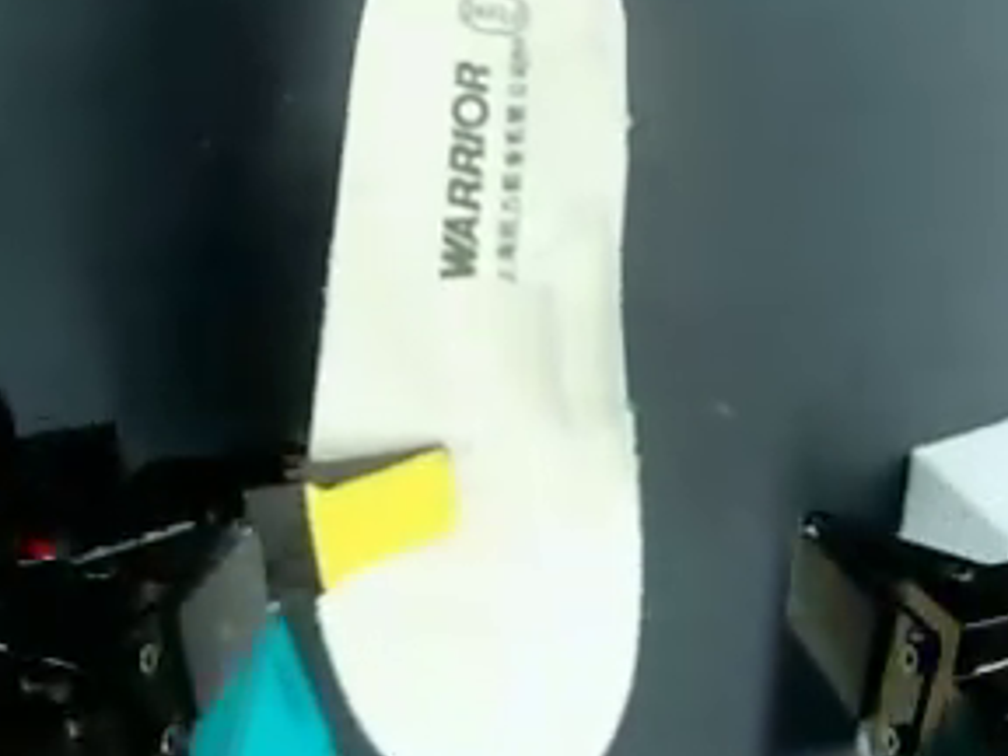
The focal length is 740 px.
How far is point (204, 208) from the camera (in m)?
0.310
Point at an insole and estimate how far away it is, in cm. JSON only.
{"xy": [474, 288], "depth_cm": 16.9}
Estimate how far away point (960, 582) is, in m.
0.067
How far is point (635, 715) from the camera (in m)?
0.418
